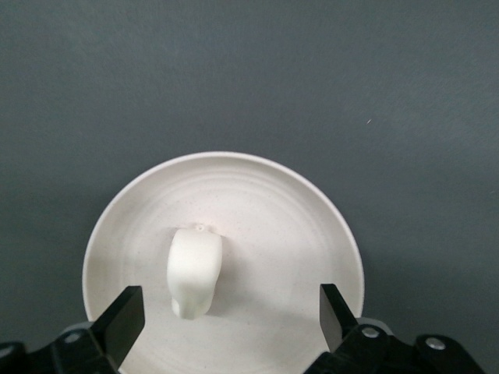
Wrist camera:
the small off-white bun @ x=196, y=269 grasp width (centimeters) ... 4
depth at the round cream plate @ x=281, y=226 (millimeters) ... 224
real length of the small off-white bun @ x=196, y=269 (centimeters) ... 7
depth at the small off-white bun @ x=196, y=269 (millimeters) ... 206
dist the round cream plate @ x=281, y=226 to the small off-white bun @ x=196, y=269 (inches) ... 3
